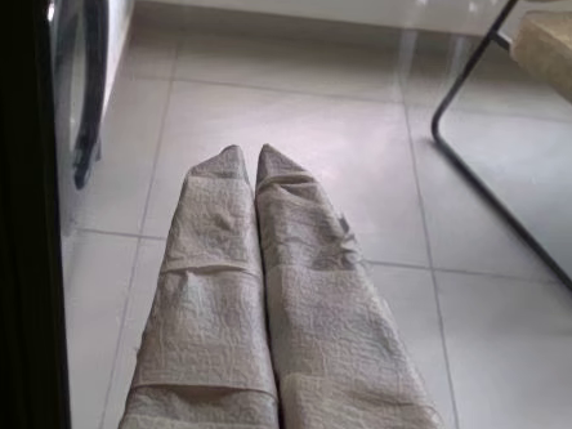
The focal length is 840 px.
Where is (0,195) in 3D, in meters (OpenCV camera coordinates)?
(-0.258, -0.016, 0.727)

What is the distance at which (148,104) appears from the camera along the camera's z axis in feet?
6.257

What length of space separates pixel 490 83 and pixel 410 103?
0.238m

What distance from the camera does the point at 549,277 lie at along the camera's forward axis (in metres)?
1.727

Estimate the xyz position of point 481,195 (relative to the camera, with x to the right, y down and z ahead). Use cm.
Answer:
(41.3, -3.6, 186.7)

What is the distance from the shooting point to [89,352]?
1.416 m

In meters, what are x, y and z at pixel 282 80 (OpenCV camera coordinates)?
(-0.014, -0.318, 2.042)

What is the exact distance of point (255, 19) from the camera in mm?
2143

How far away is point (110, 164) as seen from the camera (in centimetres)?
175.3

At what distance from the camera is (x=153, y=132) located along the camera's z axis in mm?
1847

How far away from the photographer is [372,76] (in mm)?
2108

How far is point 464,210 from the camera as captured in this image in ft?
5.984

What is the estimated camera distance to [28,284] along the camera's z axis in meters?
0.806
